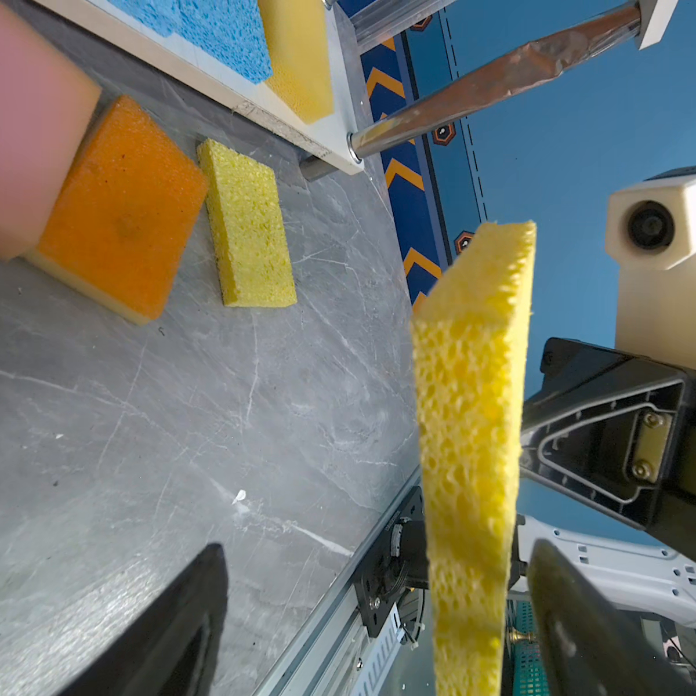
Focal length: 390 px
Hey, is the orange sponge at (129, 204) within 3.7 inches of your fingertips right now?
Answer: No.
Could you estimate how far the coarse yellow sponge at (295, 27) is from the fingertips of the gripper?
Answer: 13.8 inches.
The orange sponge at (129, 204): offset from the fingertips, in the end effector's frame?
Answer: Left: 5.6 inches; up: 2.1 inches; forward: 7.0 inches.
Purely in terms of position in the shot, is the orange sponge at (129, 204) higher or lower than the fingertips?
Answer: Higher.
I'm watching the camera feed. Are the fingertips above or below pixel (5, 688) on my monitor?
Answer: Above.
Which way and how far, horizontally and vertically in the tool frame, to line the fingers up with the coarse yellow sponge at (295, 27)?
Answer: Left: 2.3 inches; up: 6.1 inches.
